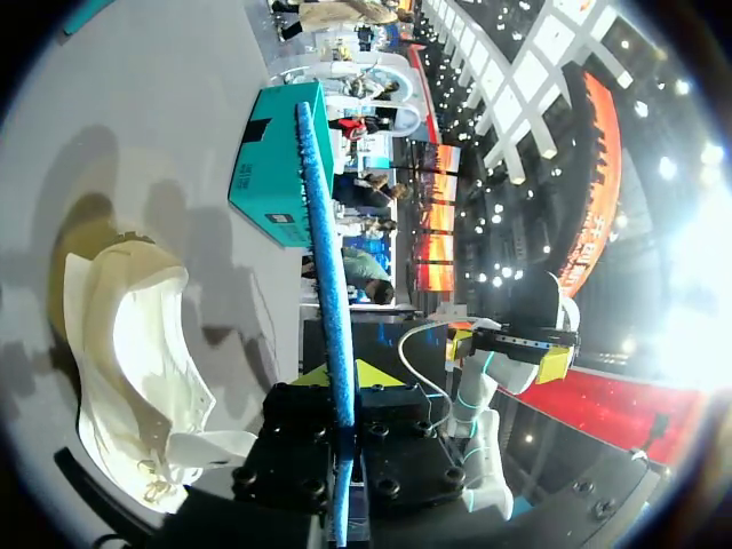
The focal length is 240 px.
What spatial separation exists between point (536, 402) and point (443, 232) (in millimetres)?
5400

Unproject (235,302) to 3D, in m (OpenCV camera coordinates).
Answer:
(-0.234, 0.058, 0.422)

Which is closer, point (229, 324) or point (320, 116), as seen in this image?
point (229, 324)

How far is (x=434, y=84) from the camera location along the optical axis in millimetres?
6626

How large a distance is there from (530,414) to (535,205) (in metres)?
4.814

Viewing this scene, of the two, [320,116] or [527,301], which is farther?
[320,116]

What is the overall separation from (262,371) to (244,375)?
112mm

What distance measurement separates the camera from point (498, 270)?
18.711ft

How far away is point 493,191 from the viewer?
5825 mm

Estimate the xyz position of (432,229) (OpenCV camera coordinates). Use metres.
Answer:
(2.299, -1.310, 7.009)

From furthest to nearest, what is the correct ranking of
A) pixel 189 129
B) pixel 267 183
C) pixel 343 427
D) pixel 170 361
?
pixel 267 183
pixel 189 129
pixel 170 361
pixel 343 427

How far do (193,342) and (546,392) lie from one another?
466.3 centimetres

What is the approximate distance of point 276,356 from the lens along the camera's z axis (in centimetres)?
66.0

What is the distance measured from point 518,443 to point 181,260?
686.0 centimetres

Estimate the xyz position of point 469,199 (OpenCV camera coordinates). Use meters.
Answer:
(3.563, -2.311, 6.835)

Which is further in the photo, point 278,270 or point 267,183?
point 278,270

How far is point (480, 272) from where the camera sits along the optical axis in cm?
638.5

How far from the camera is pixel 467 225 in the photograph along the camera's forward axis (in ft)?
22.551

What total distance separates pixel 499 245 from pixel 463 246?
131.3 cm

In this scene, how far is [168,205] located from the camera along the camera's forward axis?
224 mm

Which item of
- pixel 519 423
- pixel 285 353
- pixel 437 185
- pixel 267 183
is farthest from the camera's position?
pixel 437 185

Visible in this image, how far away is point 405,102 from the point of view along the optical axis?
210.98 inches

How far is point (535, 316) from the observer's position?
0.219 meters
